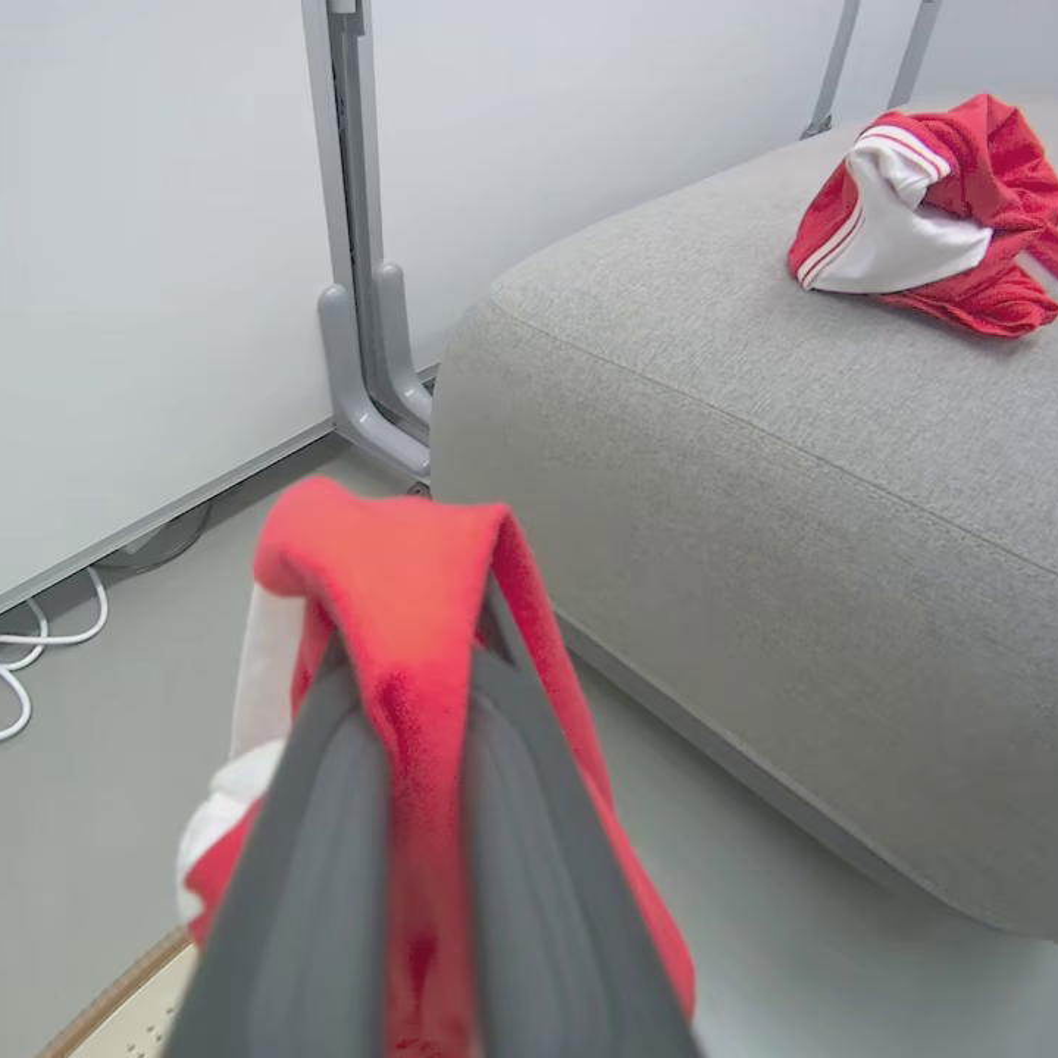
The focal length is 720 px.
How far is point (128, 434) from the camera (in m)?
0.69
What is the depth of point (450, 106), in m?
0.76
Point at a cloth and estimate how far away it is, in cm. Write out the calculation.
Position in the image: (942, 196)
Endpoints: (924, 311), (980, 95)
Size in pixels = sqrt((980 - 924)^2 + (311 - 95)^2) = 223 px
Physical size: about 12.4 cm
Depth = focal length * physical size / size in pixels = 720 * 12.4 / 223 = 40.0 cm
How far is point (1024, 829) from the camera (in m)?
0.35
